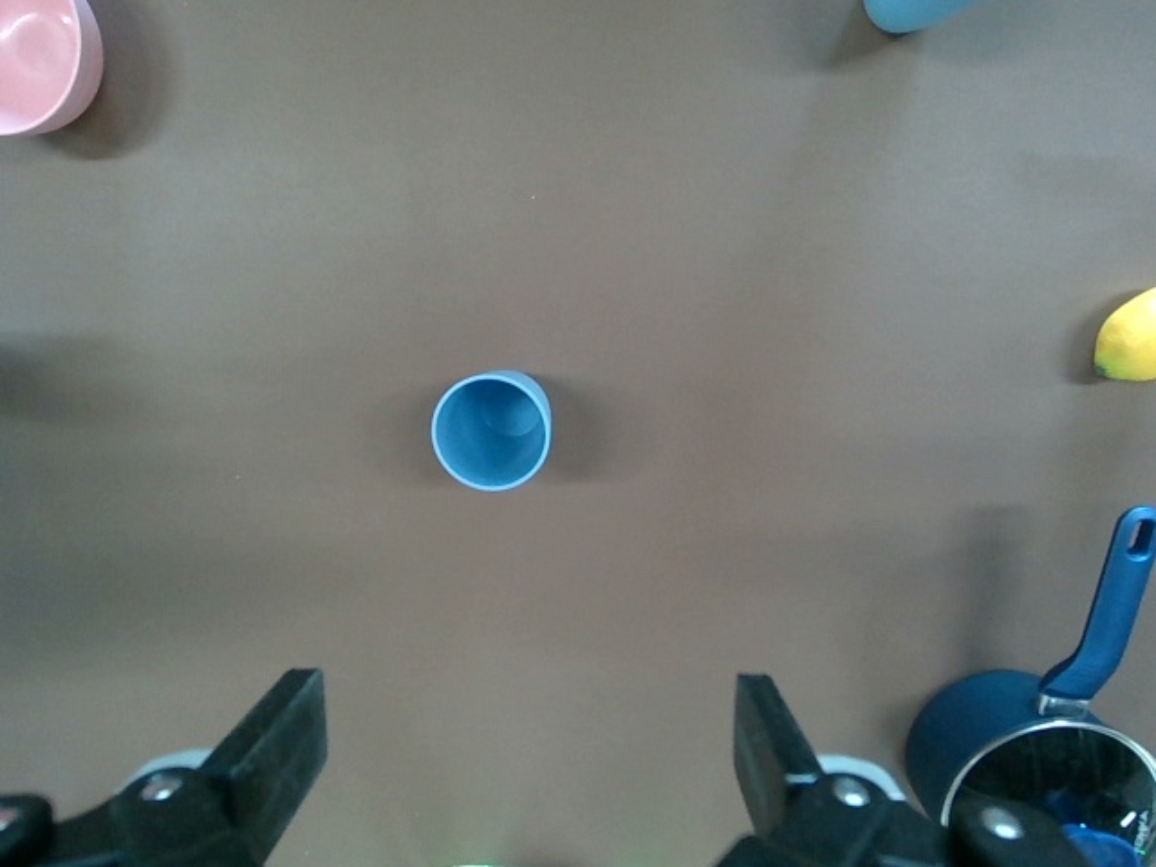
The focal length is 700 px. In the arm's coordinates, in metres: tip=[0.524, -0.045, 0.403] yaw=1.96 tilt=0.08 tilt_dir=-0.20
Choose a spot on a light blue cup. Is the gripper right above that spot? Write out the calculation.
Light blue cup: pixel (492, 428)
Going straight down, the gripper lands at: (587, 417)
Gap right in the picture: about -0.077 m
Gap up in the picture: about -0.008 m
Picture right, in the arm's axes = (cos(yaw), sin(yaw)) = (cos(1.96), sin(1.96)) = (-0.379, 0.925)
Picture up, in the arm's axes = (-sin(yaw), cos(yaw)) = (-0.925, -0.379)
Move = gap right * picture right + gap up * picture up = -0.077 * (-0.379, 0.925) + (-0.008) * (-0.925, -0.379) = (0.037, -0.068) m
Goal = tip + move = (0.524, -0.045) + (0.037, -0.068) = (0.561, -0.113) m
Length of the move = sqrt(0.037^2 + (-0.068)^2) = 0.077 m
Lined up (within 0.02 m)? 0.077 >= 0.02, so no
